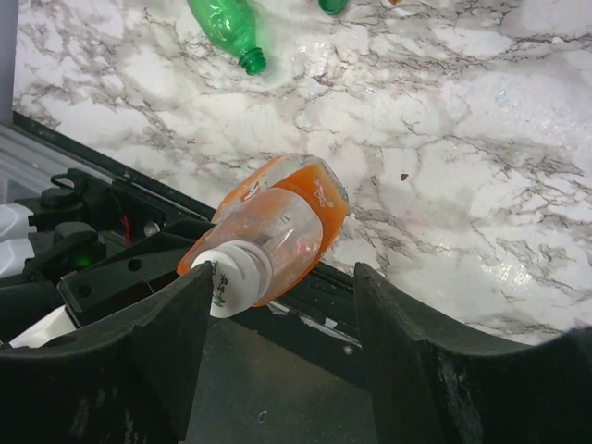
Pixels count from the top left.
Picture-wise, does getting the marble to the orange bottle seen at (272, 235) require moving it down or up?
A. up
B. down
B.
Getting the marble to the orange bottle seen at (272, 235) means moving it which way on screen, right or left?
A. left
B. right
A.
In a straight line, is the slim green bottle seen at (227, 20) within 21 cm of where the gripper's fingertips are?
A. Yes
B. No
B.
Horizontal direction for moving the white cap seen at (237, 277) to the marble? (left/right)
A. right
B. left
A.
